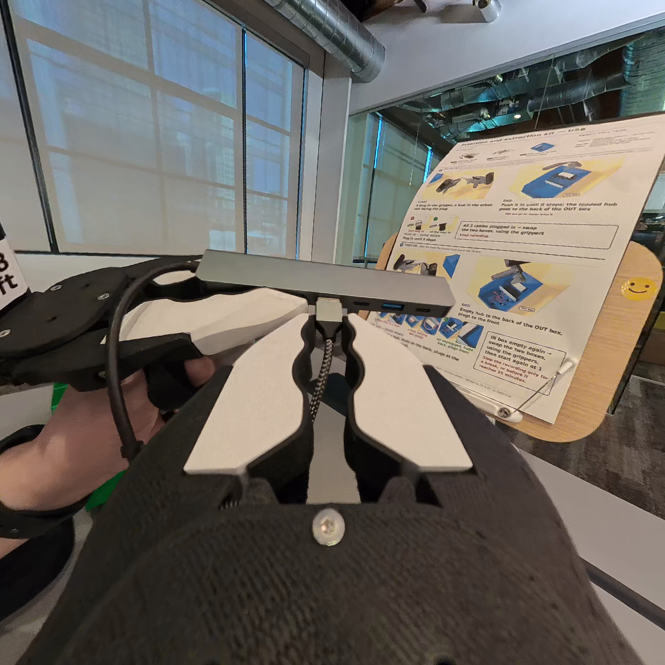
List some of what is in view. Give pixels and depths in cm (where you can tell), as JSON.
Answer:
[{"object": "slim grey aluminium hub", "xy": [324, 278], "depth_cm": 15.0}, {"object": "silver braided-cable USB plug", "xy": [328, 310]}]

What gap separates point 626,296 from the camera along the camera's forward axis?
0.954 feet

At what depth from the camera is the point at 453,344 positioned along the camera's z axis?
38.9 cm

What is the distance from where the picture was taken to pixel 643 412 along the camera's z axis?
84.65 inches

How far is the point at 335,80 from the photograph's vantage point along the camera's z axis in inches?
119.03

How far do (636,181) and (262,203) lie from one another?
3296mm

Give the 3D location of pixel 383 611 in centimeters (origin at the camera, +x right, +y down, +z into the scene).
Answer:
(0.8, 4.1, 4.1)

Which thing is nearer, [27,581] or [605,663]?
[605,663]

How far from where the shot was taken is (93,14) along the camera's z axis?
1898 millimetres

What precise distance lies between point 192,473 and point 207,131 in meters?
3.321

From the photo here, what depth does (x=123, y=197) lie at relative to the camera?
2272 millimetres

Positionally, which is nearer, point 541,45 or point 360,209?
point 541,45

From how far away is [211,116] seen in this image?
8.402ft

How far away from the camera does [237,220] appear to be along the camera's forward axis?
297.7cm

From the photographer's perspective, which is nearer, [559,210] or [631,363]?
[559,210]

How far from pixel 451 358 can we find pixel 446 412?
1.103 ft

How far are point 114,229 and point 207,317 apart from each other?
9.454ft

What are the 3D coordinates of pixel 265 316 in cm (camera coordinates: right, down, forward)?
(-3.2, -0.8, 13.3)
